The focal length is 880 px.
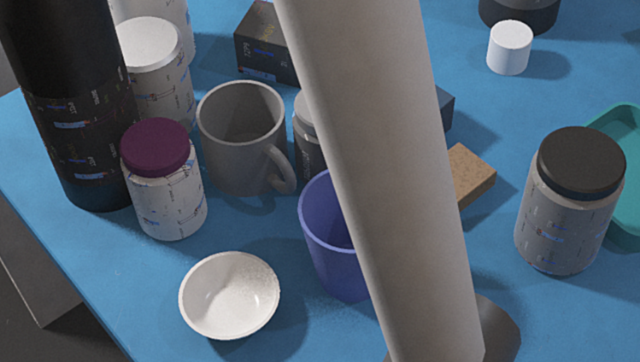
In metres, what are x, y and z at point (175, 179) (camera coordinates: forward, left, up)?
(0.736, 0.120, 0.001)

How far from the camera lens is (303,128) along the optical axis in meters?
0.77

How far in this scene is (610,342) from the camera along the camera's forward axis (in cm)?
72.9

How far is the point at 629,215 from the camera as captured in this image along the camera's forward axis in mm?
804

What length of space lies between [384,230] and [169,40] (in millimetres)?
442

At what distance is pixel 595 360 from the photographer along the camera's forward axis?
72.0 centimetres

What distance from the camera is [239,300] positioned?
760 mm

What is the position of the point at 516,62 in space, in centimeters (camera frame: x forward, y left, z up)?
(90.6, -20.3, 12.2)

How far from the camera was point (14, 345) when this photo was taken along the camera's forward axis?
56.86 inches

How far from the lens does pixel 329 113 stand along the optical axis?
0.38 meters

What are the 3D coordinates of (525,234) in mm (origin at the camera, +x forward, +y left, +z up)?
(752, -176, -46)

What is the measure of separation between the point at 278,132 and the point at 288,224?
87 millimetres

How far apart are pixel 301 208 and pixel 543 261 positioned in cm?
21.9

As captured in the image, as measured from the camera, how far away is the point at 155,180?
0.73 m

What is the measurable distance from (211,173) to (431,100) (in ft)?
1.53

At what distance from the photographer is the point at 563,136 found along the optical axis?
70.8 centimetres

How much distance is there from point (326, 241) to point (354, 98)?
417 millimetres
